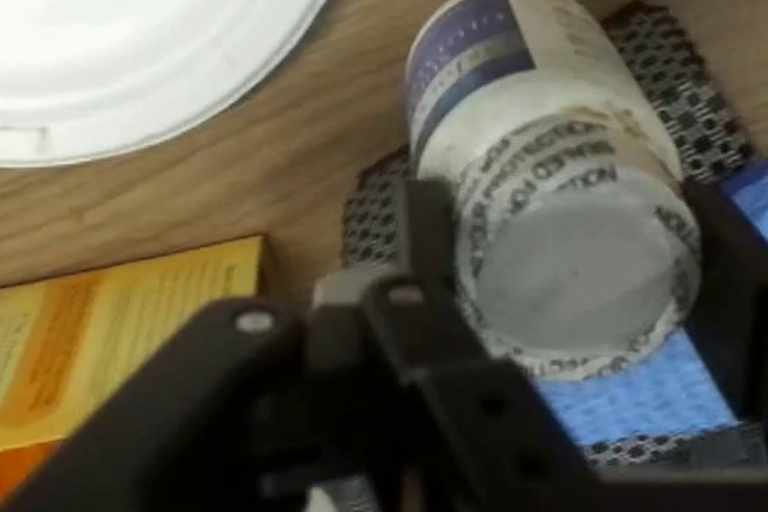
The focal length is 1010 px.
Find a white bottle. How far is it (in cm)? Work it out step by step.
Location: (521, 76)
Endpoints: (456, 213), (671, 135)
Apparent size = sqrt((671 - 456)**2 + (213 - 135)**2) = 229 px
Real size ~ 3.8 cm
Distance from the camera = focal length * real size / apparent size = 1010 * 3.8 / 229 = 16.8 cm
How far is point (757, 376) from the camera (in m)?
0.135
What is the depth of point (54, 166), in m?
0.333
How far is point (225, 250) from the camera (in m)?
0.339
